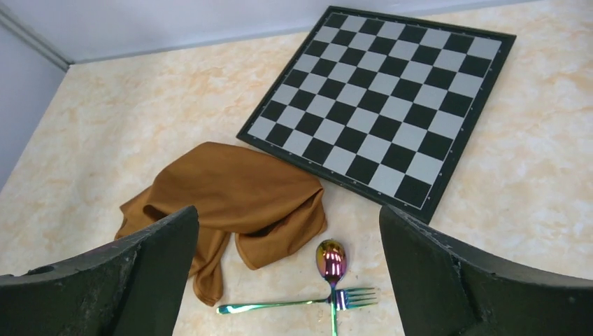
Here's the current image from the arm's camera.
Would pushing the spoon near (330, 255) to the right, as seen from the camera, move it toward the shiny teal utensil handle near (227, 308)?
Answer:
no
If every pixel's y is replaced by the image height minus y, which side of the shiny teal utensil handle near (227, 308) does the spoon near (330, 255) land on, right or left?
Answer:
right
If y grows downward from the top of the photo, does the spoon near (330, 255) have a bigger y than the shiny teal utensil handle near (227, 308)?
Answer:
no
